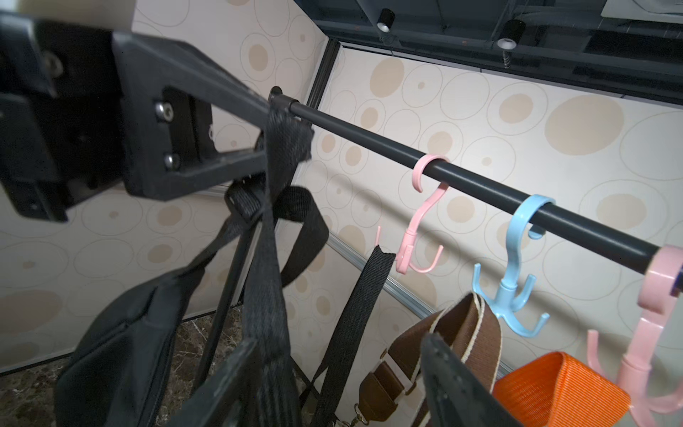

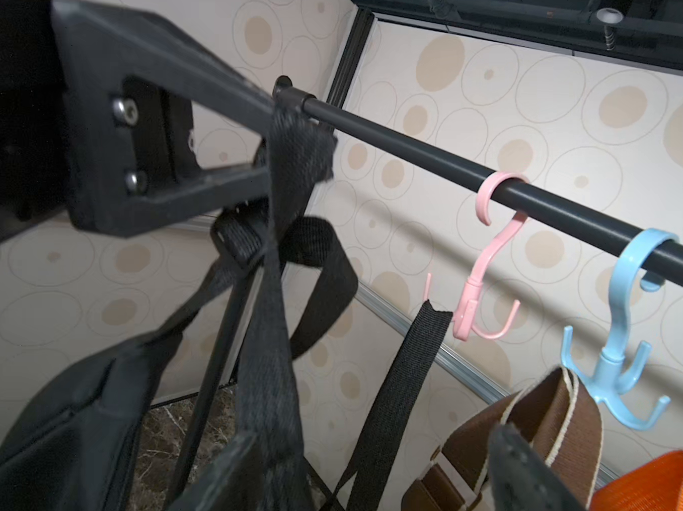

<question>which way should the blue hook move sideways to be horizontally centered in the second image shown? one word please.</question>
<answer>left</answer>
